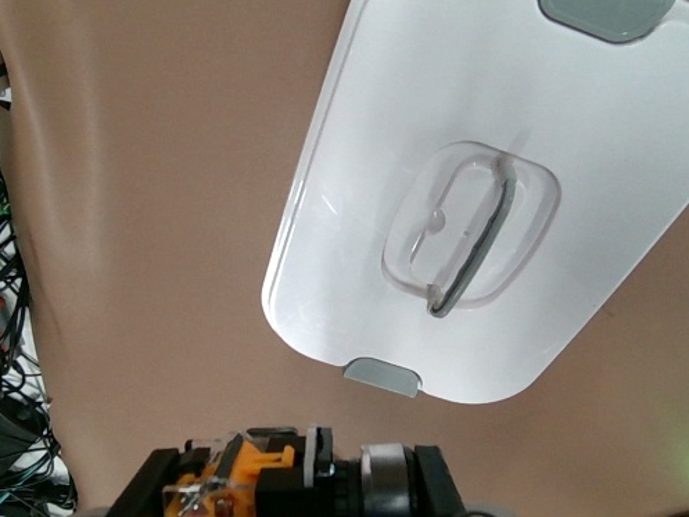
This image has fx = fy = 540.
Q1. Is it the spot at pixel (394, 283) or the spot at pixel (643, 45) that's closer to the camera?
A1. The spot at pixel (643, 45).

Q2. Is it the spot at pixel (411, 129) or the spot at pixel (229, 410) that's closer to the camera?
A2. The spot at pixel (411, 129).

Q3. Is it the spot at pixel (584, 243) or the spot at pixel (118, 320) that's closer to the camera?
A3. The spot at pixel (584, 243).

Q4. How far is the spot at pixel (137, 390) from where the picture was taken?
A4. Roughly 743 mm.

